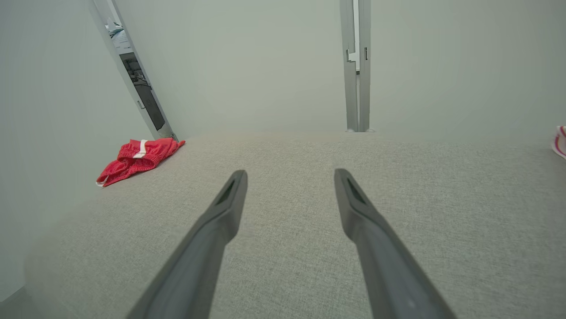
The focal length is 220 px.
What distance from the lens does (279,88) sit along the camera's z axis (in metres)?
0.839

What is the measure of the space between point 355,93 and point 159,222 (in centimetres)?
66.5

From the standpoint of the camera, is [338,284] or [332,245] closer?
[338,284]

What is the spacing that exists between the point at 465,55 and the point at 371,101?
0.260 metres

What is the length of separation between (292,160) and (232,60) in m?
0.646

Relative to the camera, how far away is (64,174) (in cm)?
73.6

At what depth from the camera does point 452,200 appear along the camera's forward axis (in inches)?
9.90

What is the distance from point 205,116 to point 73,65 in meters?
0.513

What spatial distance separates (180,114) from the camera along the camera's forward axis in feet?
3.815

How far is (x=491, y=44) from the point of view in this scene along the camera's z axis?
519 millimetres

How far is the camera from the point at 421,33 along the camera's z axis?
22.52 inches

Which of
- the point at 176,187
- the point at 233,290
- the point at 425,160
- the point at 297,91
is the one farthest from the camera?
the point at 297,91

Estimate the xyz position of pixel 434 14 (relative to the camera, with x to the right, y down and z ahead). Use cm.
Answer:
(38.8, -36.8, 53.9)

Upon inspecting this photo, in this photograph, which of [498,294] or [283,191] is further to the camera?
[283,191]

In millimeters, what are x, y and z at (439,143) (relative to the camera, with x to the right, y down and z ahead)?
(266, -26, 366)

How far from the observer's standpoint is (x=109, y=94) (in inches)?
32.72

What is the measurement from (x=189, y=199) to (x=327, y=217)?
9.22 inches

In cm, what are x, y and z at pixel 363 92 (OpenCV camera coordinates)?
(26.5, -21.8, 71.7)

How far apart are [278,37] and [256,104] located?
27.6cm

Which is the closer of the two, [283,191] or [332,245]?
[332,245]

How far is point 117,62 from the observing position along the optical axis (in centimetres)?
84.3

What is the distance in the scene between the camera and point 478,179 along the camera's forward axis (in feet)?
0.896

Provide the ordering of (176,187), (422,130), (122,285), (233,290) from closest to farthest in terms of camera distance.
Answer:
1. (233,290)
2. (122,285)
3. (176,187)
4. (422,130)
